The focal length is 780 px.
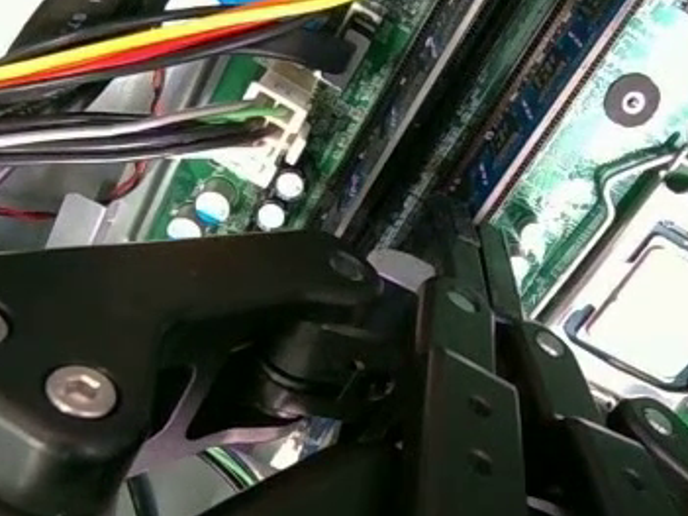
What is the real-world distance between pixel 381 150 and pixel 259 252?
0.194 feet

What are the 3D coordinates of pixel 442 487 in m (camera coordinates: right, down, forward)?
(0.010, 0.023, 0.076)

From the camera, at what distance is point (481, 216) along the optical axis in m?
0.169

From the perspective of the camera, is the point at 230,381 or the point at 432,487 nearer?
the point at 432,487

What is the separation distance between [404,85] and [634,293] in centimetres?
7.6

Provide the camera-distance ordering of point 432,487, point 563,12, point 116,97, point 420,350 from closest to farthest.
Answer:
point 432,487 → point 420,350 → point 563,12 → point 116,97

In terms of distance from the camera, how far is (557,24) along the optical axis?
155mm

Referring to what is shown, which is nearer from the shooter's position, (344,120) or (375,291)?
(375,291)

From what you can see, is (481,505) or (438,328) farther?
(438,328)

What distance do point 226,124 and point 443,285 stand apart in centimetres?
5.0

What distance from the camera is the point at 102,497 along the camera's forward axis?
0.074 metres

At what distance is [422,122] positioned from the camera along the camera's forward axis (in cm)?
17.1

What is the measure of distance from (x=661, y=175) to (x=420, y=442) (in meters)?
0.117

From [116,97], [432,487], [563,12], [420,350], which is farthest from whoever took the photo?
[116,97]

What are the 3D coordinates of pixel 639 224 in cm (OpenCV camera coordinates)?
(6.8, -0.8, 17.5)

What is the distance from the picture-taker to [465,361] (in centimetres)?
10.1

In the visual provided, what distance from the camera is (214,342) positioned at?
0.330ft

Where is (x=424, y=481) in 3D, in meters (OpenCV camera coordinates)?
(0.008, 0.022, 0.076)

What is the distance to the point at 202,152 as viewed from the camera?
0.143m

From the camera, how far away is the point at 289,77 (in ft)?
0.512

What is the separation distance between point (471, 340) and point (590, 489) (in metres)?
0.029

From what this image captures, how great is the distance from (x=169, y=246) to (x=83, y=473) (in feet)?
0.128

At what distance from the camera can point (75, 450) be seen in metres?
0.069
